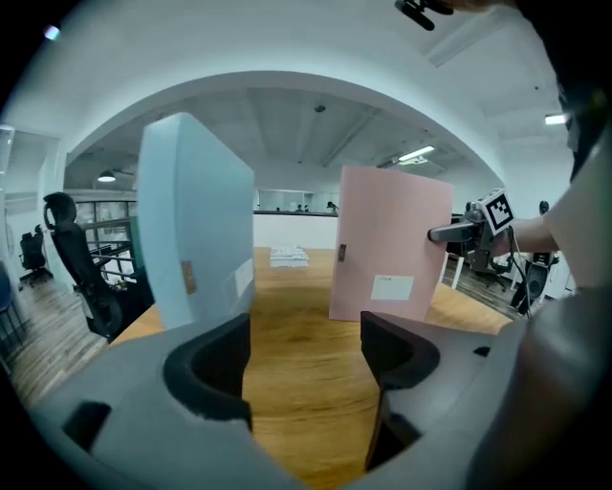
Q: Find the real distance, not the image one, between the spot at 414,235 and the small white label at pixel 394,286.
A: They're about 10.7cm apart.
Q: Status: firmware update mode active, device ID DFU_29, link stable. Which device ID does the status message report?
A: DFU_29
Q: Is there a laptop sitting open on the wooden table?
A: No, there is no laptop on the table.
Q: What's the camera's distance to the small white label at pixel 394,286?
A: It's about 25.6cm away.
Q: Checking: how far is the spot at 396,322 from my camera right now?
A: Depth: 7.5cm.
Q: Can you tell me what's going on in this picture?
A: A wide-angle view past gripper jaws shows a light blue and a pink file box standing on a wooden table in an office, with another gripper at the pink one.
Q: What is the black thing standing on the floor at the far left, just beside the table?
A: An office chair
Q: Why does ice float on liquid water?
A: Ice floats because water expands as it freezes, making it less dense than the liquid.
